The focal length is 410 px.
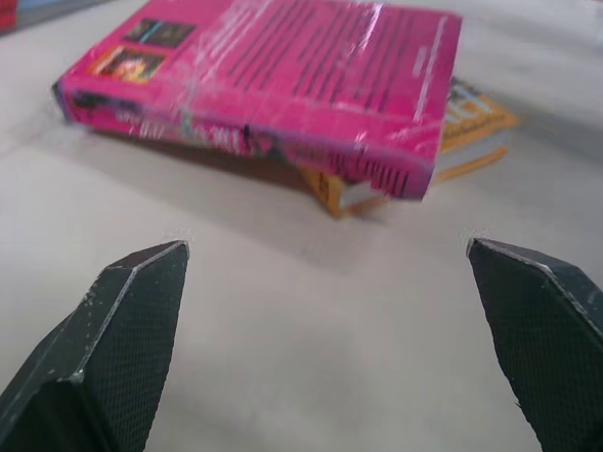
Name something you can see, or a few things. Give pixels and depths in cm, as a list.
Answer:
- pink book (271, 69): 24.4 cm

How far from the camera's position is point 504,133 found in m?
0.278

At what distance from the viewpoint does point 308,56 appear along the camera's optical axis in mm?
255

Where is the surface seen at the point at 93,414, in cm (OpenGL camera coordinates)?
(-3.0, -2.7, -5.7)

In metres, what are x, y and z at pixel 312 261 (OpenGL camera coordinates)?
(0.006, -0.018, -0.208)

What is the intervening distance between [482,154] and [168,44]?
222 mm

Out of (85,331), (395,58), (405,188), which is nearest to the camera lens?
(85,331)

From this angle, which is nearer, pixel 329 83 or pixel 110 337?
pixel 110 337

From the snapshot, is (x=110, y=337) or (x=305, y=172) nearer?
(x=110, y=337)

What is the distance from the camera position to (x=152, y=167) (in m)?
0.246

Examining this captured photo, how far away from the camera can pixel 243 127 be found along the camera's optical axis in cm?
21.4

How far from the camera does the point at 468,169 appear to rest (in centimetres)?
28.2

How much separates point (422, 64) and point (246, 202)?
0.139 metres

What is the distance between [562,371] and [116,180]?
230mm

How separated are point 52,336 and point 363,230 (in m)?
0.185

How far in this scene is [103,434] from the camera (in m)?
0.059

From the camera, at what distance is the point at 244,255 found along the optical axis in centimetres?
20.5

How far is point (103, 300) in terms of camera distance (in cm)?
6.5
